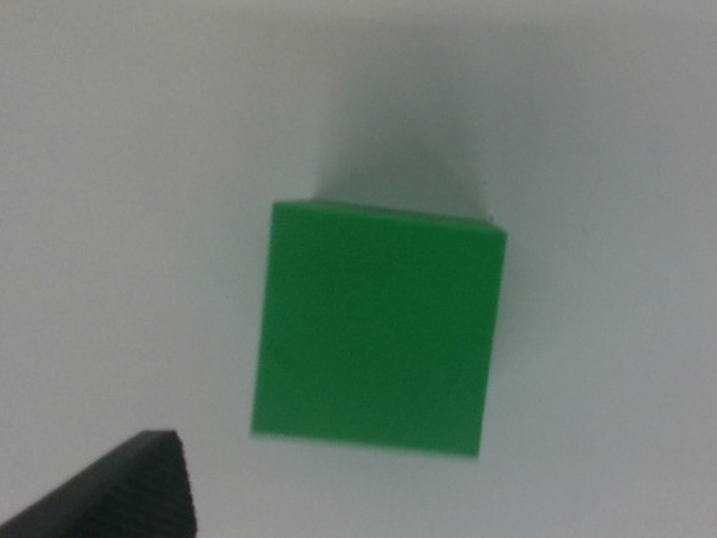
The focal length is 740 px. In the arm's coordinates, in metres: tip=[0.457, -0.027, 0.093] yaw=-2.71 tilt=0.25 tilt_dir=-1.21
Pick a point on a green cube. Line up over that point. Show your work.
Green cube: pixel (378, 328)
Where the gripper would land: (467, 400)
Gap right in the picture ≈ -0.019 m
Gap up in the picture ≈ 0.016 m
Picture right, in the arm's axes = (cos(yaw), sin(yaw)) = (cos(-2.71), sin(-2.71)) = (-0.908, -0.418)
Picture up, in the arm's axes = (-sin(yaw), cos(yaw)) = (0.418, -0.908)
Move = gap right * picture right + gap up * picture up = -0.019 * (-0.908, -0.418) + 0.016 * (0.418, -0.908) = (0.024, -0.007) m
Goal = tip + move = (0.457, -0.027) + (0.024, -0.007) = (0.481, -0.034) m
Distance to move = sqrt(0.024^2 + (-0.007)^2) = 0.025 m
Lined up before the move (within 0.02 m)? 0.025 >= 0.02, so no
